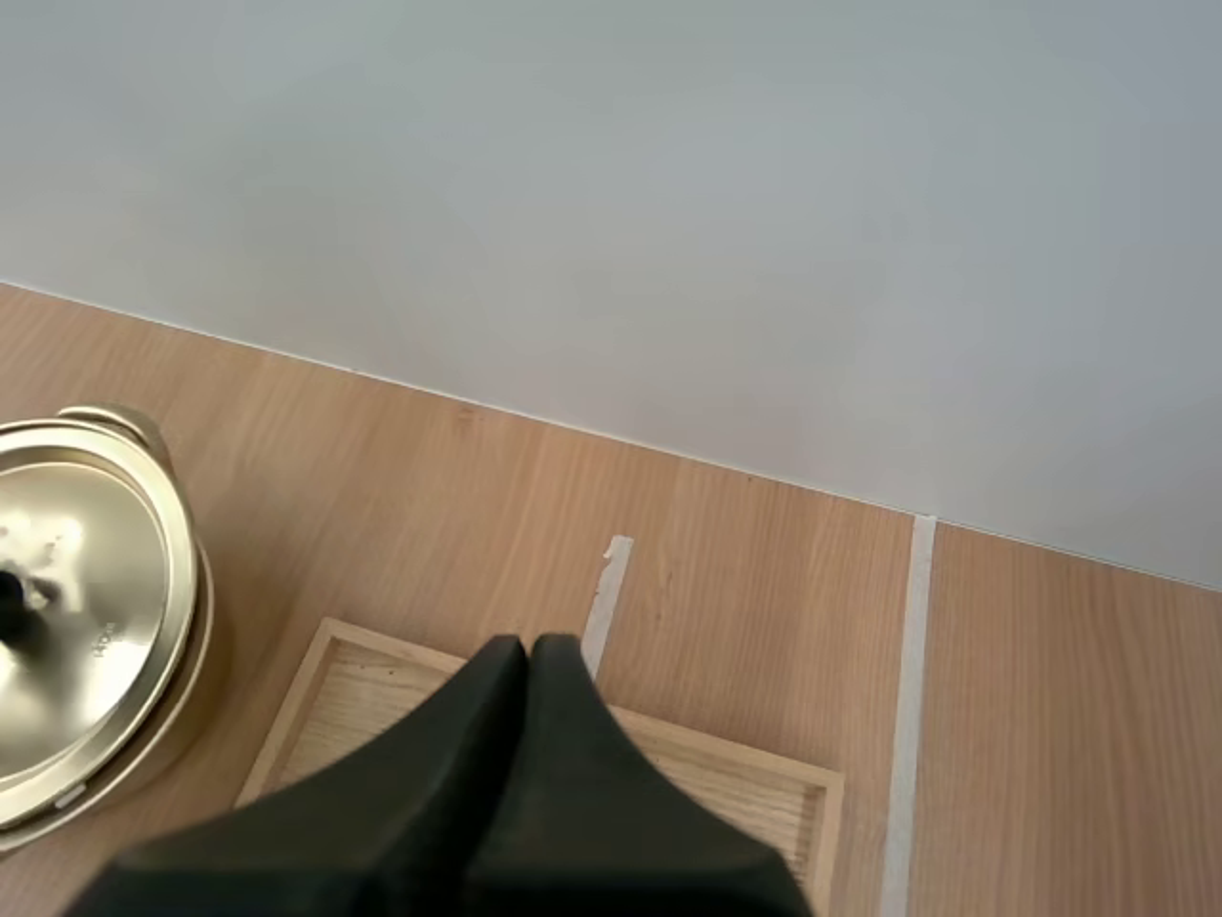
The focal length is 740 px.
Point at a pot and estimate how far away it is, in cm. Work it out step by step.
Pixel: (77, 612)
Opposite edges: (107, 409), (107, 793)
Apparent span = 793 - 409 = 384 px
True span ≈ 16.4 cm
Depth = focal length × true span / apparent span = 740 × 16.4 / 384 = 31.6 cm
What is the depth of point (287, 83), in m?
0.266
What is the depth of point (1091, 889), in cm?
34.0
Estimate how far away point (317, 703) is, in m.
0.359
